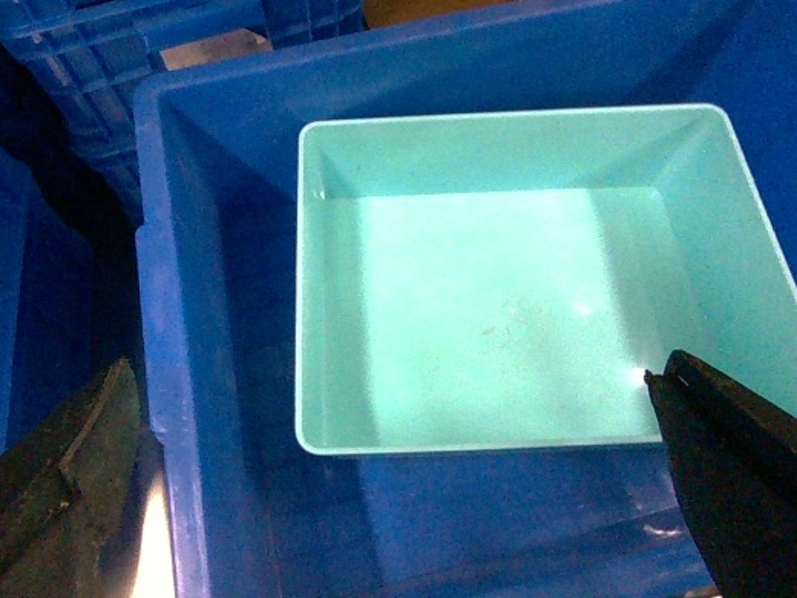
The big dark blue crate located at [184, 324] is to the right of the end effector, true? No
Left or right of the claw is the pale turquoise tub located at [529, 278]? right
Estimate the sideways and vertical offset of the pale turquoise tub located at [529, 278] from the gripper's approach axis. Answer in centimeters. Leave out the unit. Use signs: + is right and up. [14.4, -21.4]
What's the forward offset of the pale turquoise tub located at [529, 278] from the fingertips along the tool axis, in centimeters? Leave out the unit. 35.1
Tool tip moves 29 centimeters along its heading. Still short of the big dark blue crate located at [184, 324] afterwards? No
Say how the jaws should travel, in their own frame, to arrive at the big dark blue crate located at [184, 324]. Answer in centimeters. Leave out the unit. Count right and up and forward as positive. [-9.3, -13.6, 19.1]
